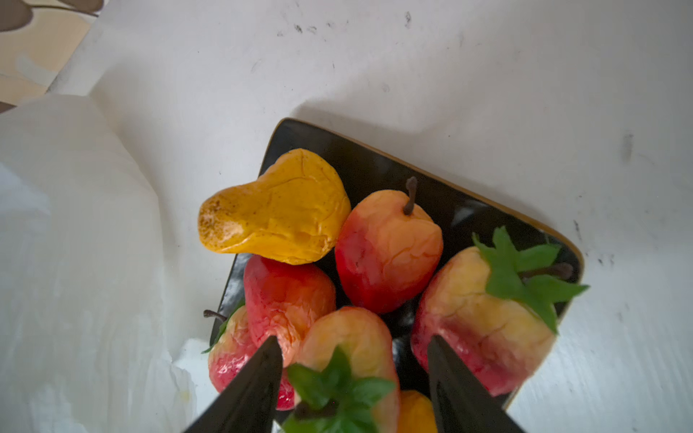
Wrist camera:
the fake fruits at 386,247 approach depth from fingertips:
3.5 centimetres
the fake fruits at 386,247 L/R of the gripper:
Right
